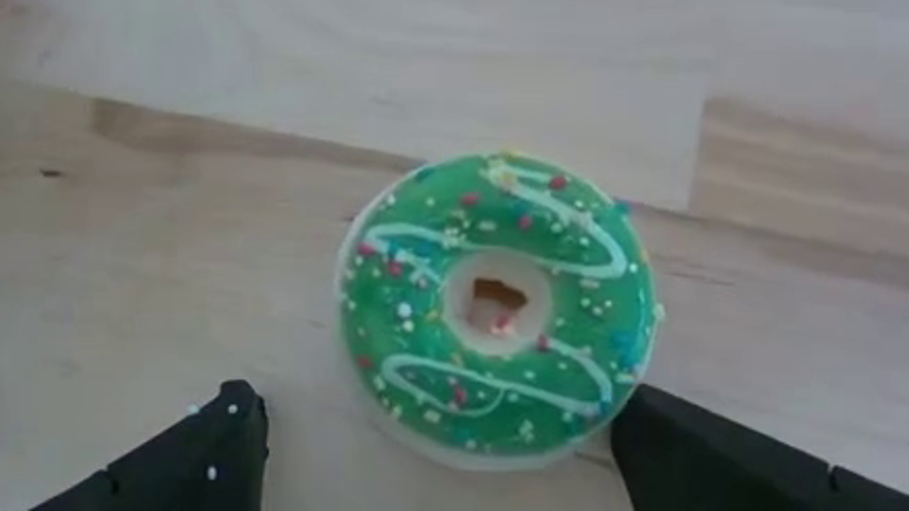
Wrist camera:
How far away does the green donut at pixel (495, 395) sit from the point where this was shot? [centimeters] Round it. Number only.

9

Does a 7 centimetres opening suffice to grasp the green donut at pixel (495, 395) across its width? Write 1 for yes and 0 for no.

1

